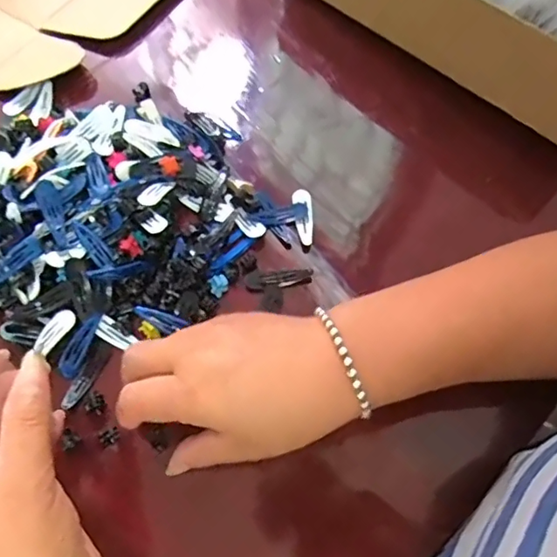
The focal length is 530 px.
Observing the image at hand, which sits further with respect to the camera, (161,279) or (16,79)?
(16,79)

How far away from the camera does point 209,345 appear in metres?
0.275

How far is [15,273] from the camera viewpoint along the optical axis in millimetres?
346

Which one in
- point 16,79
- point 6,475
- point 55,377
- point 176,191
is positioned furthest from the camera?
point 16,79

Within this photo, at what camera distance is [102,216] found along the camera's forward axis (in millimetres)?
357

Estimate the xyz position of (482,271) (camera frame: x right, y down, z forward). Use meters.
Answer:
(0.112, -0.004, 0.291)

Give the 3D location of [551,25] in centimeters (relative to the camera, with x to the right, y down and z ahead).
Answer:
(21.2, -19.6, 41.1)

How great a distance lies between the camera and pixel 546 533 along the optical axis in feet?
0.713

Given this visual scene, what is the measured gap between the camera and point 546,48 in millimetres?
357

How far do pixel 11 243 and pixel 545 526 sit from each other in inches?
13.34

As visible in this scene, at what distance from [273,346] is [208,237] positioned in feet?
0.414

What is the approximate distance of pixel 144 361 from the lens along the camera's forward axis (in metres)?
0.288

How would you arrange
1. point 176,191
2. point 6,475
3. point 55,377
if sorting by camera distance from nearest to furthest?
point 6,475 → point 55,377 → point 176,191

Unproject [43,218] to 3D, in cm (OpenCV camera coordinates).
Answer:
(-15.7, -4.0, 35.3)

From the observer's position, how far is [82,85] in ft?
1.501

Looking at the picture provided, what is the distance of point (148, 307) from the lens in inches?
13.73

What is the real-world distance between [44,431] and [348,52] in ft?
1.325

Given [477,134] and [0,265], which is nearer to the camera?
[0,265]

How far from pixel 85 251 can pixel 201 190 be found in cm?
9.5

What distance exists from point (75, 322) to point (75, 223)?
67 millimetres

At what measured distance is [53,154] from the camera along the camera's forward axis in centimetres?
37.5

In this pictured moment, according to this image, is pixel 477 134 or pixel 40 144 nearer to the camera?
pixel 40 144

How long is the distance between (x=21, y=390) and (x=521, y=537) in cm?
23.1
